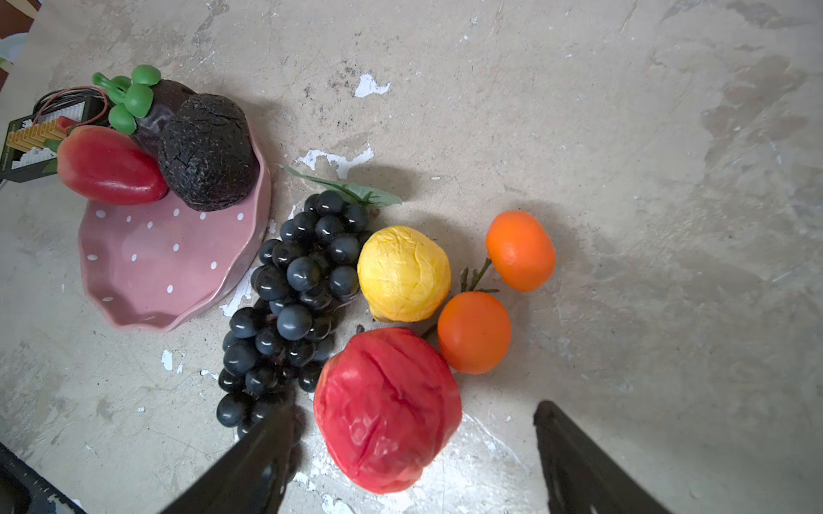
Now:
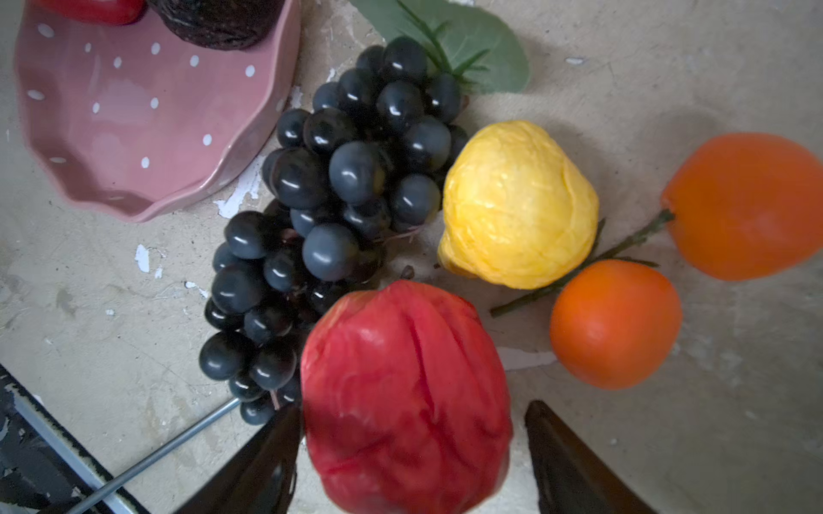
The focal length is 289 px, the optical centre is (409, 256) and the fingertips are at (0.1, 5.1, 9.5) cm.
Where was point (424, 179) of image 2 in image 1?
[346, 268]
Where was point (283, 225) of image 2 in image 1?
[266, 312]
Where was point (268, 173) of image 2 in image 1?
[253, 282]
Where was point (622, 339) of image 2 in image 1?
[470, 338]
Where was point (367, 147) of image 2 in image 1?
[307, 259]
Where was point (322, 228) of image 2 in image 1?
[287, 309]
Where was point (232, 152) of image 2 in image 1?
[232, 271]
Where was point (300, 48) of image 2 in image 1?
[272, 196]
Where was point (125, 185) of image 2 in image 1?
[155, 307]
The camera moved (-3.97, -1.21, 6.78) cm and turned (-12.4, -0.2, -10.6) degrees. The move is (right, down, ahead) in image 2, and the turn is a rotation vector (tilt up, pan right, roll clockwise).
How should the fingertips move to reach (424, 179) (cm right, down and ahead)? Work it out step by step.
Same point in image 1: (346, 268)
Lens distortion: small
Corrected for the turn = (346, 268) rotated by (12.4, 0.2, 10.6) degrees = (351, 193)
Parallax in x = 351 - 424 = -73 px
Pixels from centre = 351 - 409 = -58 px
Depth = (focal length * move right - pixels from centre * move ahead) / parallax = (289 * (-3.97) - (-58) * 6.78) / (-73) = (-1147.33 - (-393.24)) / (-73) = -754.09 / (-73) = 10.3 cm
Right of the camera ~ 0.5 cm
Down from the camera ~ -2.6 cm
From the fingertips = (right, down, depth) - fingertips = (0.5, -2.6, 10.3) - (0.1, 5.1, 9.5) = (0.4, -7.7, 0.8) cm
Would closing now pinch that exact spot? no
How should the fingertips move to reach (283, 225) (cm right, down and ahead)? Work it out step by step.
Same point in image 1: (266, 312)
Lens distortion: small, but non-square pixels can throw off triangulation
Depth ~ 11.8 cm
Right of the camera = (x - centre x) * depth / focal length = (283 - 409) * 11.8 / 289 = -5.1 cm
Down from the camera = (y - centre y) * depth / focal length = (225 - 256) * 11.8 / 289 = -1.3 cm
From the fingertips = (right, down, depth) - fingertips = (-5.1, -1.3, 11.8) - (0.1, 5.1, 9.5) = (-5.2, -6.4, 2.3) cm
Would closing now pinch that exact spot? no
